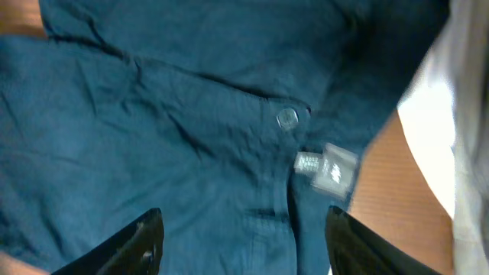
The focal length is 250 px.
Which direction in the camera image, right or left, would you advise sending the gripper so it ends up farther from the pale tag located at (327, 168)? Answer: left
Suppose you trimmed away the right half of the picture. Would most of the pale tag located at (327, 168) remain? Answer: no
